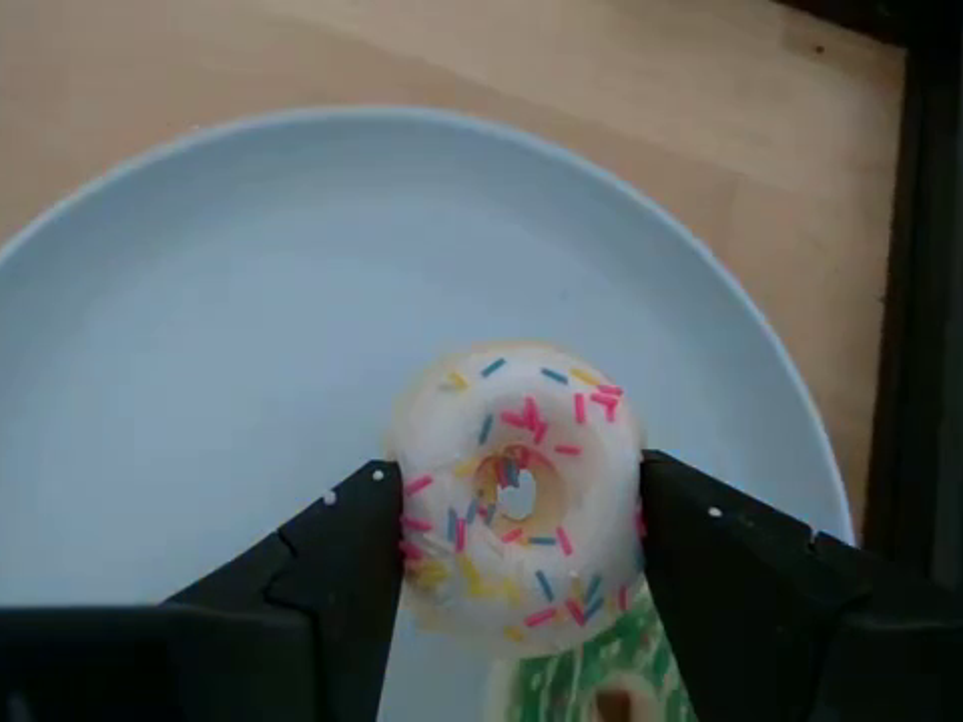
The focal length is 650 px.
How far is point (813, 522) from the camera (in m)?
0.126
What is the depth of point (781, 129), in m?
0.171
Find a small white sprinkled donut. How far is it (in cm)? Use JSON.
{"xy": [516, 438], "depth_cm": 9.4}
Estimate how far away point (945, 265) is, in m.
0.155
